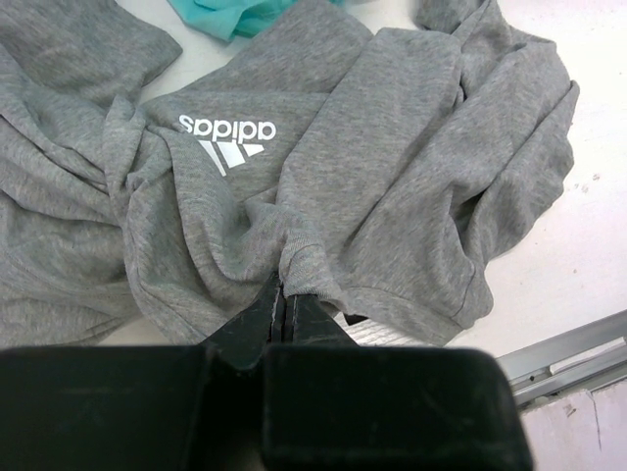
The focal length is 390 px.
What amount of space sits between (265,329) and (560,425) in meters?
0.290

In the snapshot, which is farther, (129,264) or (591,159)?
(591,159)

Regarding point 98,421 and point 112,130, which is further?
point 112,130

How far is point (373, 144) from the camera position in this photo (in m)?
0.207

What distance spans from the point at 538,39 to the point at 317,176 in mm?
237

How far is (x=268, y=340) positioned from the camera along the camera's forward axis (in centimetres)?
8.6

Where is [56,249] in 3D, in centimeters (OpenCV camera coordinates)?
(-13.2, 0.6, 20.2)

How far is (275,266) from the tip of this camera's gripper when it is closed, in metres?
0.012

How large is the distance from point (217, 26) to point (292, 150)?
132 mm

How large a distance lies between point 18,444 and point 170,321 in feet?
0.475

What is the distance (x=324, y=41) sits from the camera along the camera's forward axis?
22.0 centimetres

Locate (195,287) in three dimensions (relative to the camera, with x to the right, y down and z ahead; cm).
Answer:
(-5.2, 2.3, 18.0)

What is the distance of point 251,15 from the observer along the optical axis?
25.7 cm

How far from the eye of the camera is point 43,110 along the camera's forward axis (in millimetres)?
204

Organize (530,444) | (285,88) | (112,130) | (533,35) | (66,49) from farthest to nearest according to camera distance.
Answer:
(533,35) > (530,444) > (66,49) > (285,88) > (112,130)

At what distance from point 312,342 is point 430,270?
0.164 metres

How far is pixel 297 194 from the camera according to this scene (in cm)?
19.6

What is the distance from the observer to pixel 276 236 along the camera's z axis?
158 mm

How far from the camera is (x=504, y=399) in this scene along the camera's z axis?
1.28 inches

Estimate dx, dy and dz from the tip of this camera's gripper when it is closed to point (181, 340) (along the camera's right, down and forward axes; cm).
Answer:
(-4.9, 2.8, 1.9)

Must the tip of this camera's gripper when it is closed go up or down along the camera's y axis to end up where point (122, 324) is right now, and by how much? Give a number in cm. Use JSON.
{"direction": "down", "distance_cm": 3.5}

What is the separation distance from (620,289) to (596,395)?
0.279 ft

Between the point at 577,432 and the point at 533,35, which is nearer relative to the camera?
the point at 577,432

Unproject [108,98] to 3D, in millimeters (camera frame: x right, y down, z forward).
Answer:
(-127, -90, 245)

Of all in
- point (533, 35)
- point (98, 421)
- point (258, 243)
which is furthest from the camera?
point (533, 35)

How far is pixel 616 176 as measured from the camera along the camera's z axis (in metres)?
0.314

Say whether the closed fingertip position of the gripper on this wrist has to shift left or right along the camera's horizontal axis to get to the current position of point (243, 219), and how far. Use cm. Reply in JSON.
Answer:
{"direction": "left", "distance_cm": 2.6}
